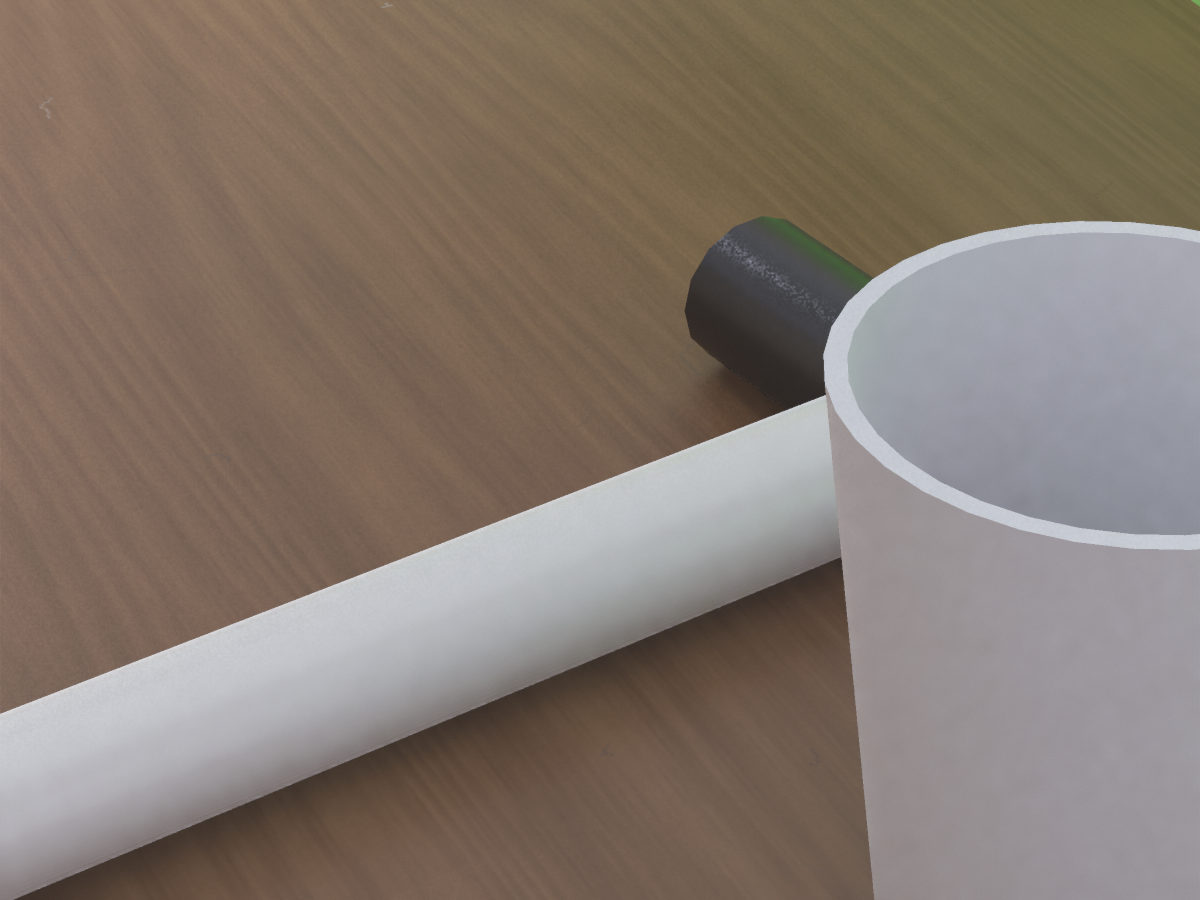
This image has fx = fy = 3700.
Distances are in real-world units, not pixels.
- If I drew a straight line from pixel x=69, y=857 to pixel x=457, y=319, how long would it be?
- 17.0 cm
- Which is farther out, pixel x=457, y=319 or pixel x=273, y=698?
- pixel x=457, y=319
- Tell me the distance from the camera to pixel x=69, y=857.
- 51.7 cm
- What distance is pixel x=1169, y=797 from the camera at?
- 45.9 cm
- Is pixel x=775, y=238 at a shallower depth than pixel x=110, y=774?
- no
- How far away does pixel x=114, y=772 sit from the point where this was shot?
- 51.7 cm
